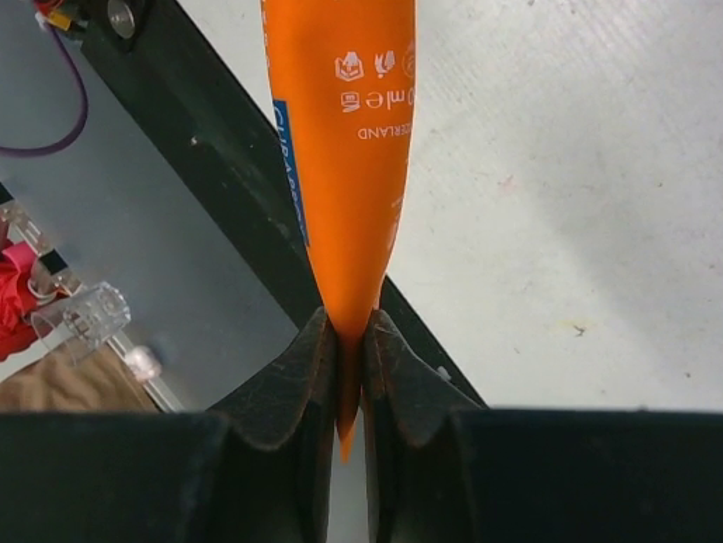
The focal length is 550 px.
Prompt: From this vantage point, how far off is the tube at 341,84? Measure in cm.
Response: 10.3 cm.

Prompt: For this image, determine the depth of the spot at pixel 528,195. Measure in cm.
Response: 31.0 cm.

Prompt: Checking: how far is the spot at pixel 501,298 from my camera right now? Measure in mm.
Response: 360 mm.

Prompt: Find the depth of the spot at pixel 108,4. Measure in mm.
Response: 418 mm.

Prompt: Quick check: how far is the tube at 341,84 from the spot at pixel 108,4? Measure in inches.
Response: 16.1 in.

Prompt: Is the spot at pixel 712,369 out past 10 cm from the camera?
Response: Yes.

